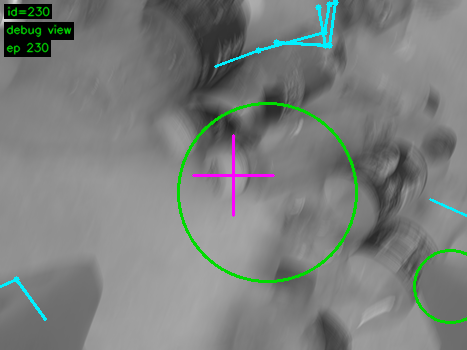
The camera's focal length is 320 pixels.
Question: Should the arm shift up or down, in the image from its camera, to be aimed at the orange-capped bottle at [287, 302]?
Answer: down

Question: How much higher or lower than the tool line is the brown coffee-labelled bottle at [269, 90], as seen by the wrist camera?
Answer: up 0.013 metres

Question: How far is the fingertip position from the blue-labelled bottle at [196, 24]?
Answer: 0.165 metres

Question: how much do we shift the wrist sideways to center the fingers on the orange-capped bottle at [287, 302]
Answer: right 0.021 metres

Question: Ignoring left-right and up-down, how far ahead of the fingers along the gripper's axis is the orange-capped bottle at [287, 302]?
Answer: 0.088 metres

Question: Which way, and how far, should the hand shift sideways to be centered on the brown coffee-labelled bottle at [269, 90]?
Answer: right 0.009 metres

